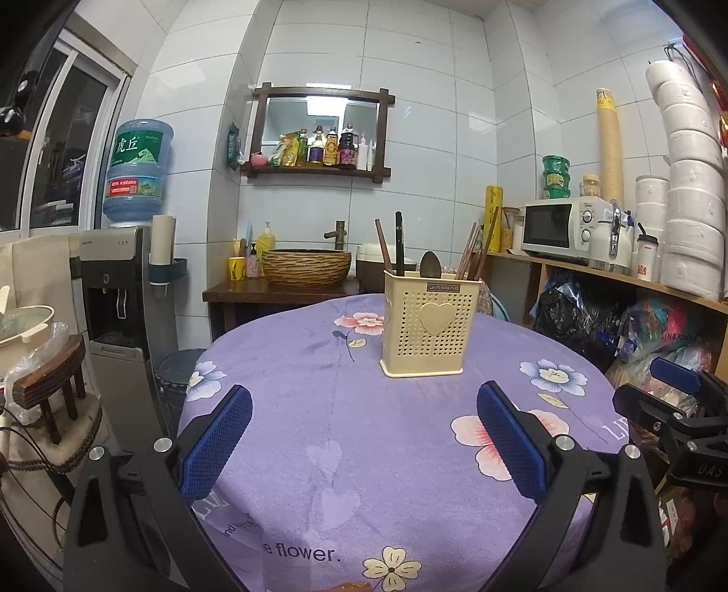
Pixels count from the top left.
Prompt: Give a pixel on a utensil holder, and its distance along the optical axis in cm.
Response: x=426, y=321, 39.7 centimeters

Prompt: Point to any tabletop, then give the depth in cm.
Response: x=296, y=410, 31.3 centimeters

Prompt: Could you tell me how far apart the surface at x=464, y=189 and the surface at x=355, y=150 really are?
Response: A string stretched from the surface at x=464, y=189 to the surface at x=355, y=150 would measure 68.0 centimeters.

